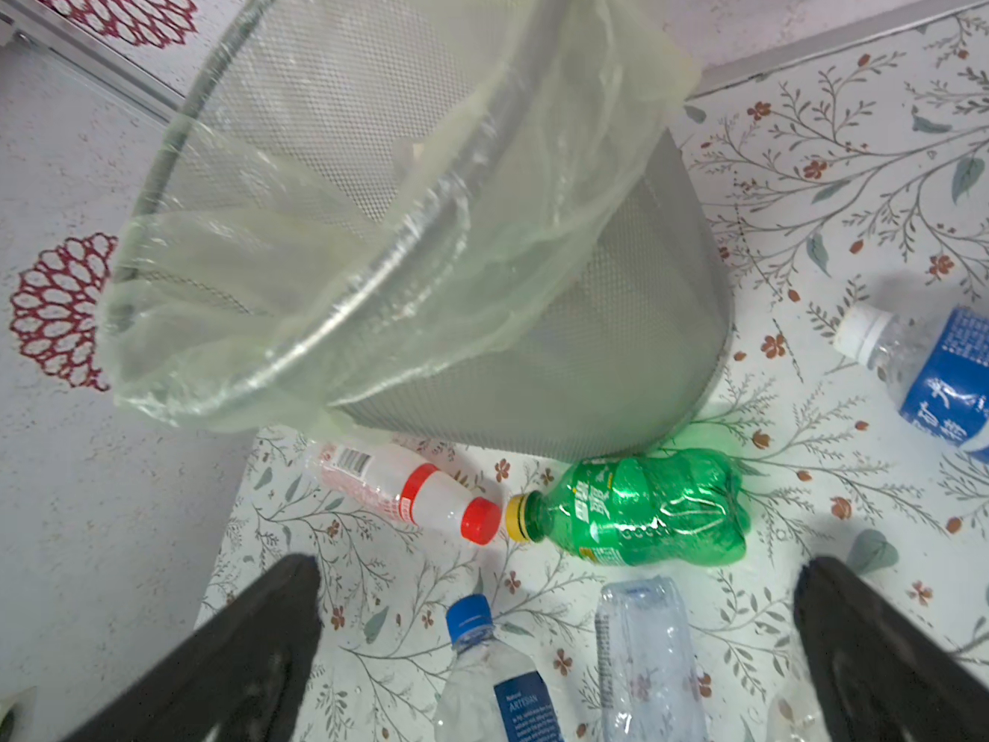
If the gripper shifted slightly right, as seen from its camera, would its distance to the red cap located at (x=485, y=515) become larger or smaller?
Answer:
Larger.
As the wrist camera sees it, which direction, left or right, takes the gripper away from contact with the red cap located at (x=485, y=515)?
Answer:
Right.
